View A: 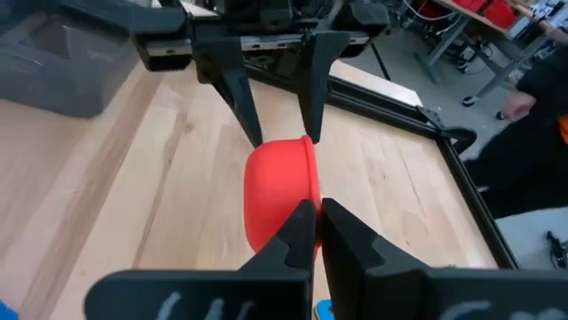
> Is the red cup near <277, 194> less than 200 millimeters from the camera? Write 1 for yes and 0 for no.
1
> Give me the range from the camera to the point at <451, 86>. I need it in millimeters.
approx. 3185 millimeters
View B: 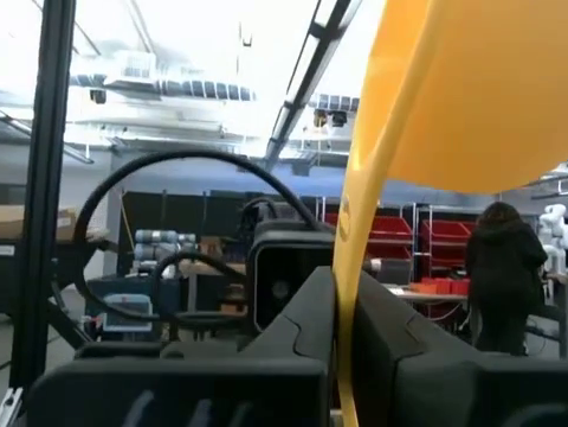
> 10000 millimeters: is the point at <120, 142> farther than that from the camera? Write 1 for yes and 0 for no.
0
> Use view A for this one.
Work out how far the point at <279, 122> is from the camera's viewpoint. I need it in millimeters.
approx. 435 millimeters
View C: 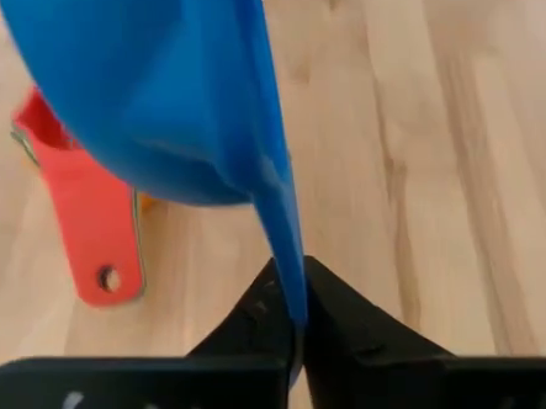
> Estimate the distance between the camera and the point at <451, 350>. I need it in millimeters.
approx. 217 millimeters
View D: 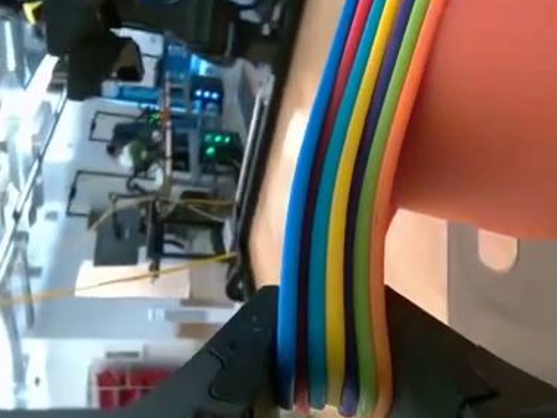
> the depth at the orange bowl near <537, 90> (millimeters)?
approx. 84 millimeters
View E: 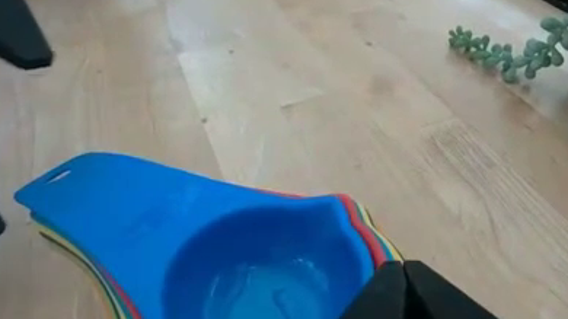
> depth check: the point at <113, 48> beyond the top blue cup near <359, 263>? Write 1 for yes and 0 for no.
1
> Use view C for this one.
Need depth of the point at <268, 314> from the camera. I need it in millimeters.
approx. 71 millimeters
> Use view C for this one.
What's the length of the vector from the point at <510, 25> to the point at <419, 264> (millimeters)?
approx. 217 millimeters
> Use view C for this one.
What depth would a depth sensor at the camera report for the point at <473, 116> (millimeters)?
approx. 281 millimeters
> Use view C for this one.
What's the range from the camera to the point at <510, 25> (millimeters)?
approx. 318 millimeters
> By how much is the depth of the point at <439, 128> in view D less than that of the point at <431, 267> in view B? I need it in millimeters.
4357 millimeters
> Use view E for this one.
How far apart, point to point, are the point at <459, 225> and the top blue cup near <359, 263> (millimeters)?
approx. 109 millimeters
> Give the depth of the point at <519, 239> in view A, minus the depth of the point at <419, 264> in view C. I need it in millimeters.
1686 millimeters
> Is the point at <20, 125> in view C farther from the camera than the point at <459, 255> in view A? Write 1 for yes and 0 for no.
0
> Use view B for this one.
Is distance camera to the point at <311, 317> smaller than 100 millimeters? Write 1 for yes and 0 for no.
1
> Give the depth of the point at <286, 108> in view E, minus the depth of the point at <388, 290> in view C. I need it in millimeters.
57 millimeters
